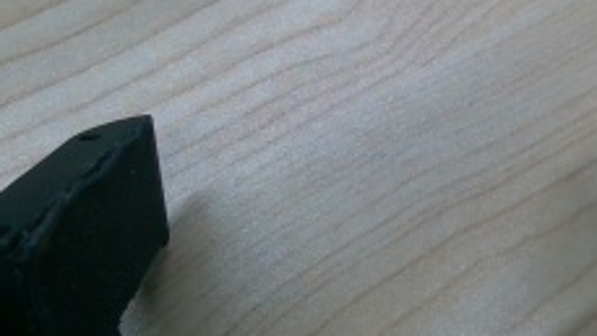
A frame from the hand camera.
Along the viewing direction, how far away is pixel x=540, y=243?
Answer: 10.1 cm
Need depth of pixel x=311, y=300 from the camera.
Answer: 10.1 cm
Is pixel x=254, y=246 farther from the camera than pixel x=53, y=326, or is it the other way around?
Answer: pixel x=254, y=246
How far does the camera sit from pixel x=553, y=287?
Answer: 9.8 cm
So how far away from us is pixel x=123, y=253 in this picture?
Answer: 8.3 cm
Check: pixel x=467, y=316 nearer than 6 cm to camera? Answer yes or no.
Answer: no
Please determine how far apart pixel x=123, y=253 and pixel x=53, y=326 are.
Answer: 1.7 cm
